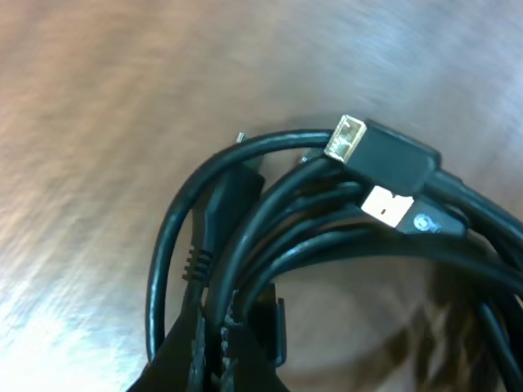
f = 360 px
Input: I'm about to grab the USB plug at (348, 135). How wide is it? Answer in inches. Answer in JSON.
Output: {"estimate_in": 0.6}
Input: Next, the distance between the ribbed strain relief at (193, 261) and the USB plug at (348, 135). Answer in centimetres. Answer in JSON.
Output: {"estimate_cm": 5.8}
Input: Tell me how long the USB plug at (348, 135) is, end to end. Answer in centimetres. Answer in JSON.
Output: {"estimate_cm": 2.8}
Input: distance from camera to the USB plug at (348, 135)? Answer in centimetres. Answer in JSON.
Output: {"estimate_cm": 10.1}
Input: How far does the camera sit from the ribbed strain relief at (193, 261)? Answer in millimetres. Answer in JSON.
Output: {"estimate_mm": 106}
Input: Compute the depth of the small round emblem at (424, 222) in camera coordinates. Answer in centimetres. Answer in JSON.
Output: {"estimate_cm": 10.1}
